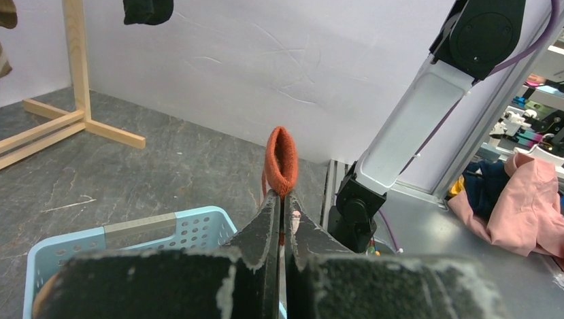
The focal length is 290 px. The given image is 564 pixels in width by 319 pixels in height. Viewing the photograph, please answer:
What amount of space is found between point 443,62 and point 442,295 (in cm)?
37.0

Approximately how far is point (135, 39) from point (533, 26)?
2.847 ft

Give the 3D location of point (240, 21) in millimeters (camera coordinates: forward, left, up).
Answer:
(671, 95, 316)

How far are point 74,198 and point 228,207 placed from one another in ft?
0.801

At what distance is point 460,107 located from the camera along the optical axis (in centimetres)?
67.4

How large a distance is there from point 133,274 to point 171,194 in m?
0.532

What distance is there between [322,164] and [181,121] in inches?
15.41

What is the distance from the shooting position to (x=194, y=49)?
717 millimetres

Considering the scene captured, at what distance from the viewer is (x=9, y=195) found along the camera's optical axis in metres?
0.442

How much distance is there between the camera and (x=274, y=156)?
0.505 ft

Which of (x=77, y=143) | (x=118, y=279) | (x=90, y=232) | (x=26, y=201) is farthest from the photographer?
(x=77, y=143)

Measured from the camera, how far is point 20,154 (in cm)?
50.3

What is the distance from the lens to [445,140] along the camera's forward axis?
0.715 m

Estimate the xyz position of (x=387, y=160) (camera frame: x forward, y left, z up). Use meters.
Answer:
(0.408, -0.147, -0.002)

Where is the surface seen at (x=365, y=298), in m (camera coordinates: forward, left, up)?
(0.030, -0.009, -0.014)

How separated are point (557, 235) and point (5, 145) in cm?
105.9

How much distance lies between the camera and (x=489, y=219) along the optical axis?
0.673 meters

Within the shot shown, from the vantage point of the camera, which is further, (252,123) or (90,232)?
(252,123)

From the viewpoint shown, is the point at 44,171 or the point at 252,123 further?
the point at 252,123

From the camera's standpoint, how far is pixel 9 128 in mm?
569

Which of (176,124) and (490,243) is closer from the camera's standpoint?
(490,243)

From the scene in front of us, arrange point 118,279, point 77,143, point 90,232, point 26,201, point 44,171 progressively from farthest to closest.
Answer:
point 77,143
point 44,171
point 26,201
point 90,232
point 118,279

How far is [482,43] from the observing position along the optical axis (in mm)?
304
